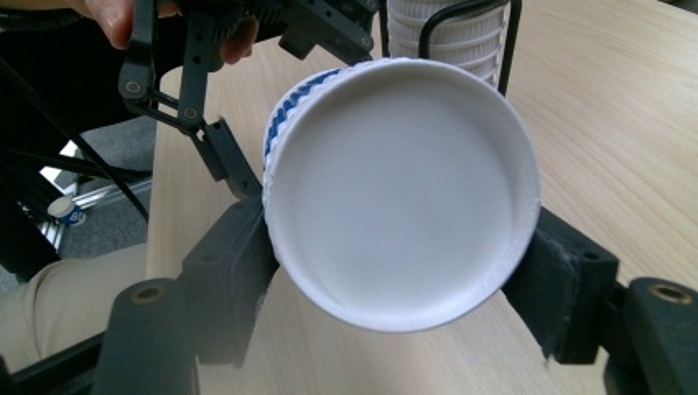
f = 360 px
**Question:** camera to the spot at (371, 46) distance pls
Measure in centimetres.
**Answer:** 18.9cm.

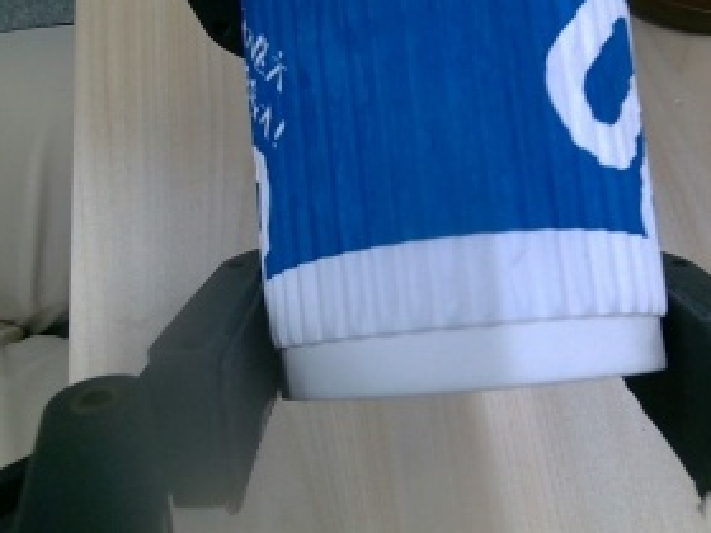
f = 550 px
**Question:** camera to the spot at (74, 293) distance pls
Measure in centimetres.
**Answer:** 20.9cm.

